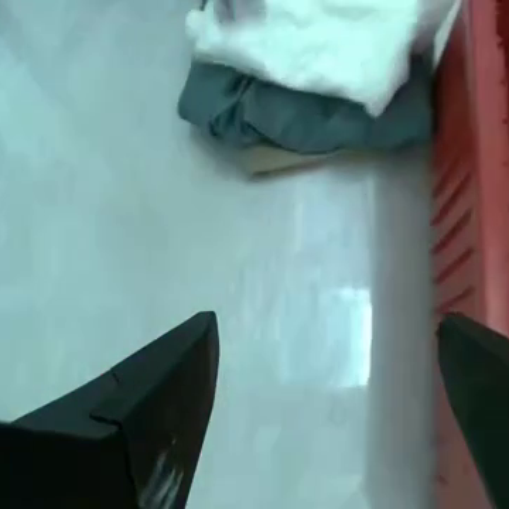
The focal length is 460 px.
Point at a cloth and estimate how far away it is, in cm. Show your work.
Position in the image: (248, 112)
Opposite edges: (178, 109), (430, 104)
Apparent span = √((430 - 178)² + (109 - 104)²) = 252 px
True span ≈ 26.8 cm
Depth = focal length · true span / apparent span = 460 · 26.8 / 252 = 48.9 cm
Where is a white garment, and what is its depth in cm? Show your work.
Position in the image: (324, 47)
Opposite edges: (194, 57), (409, 57)
Apparent span = 409 - 194 = 215 px
True span ≈ 23.1 cm
Depth = focal length · true span / apparent span = 460 · 23.1 / 215 = 49.4 cm
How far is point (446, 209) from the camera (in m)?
0.432
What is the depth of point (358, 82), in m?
0.460
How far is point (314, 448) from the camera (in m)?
0.438
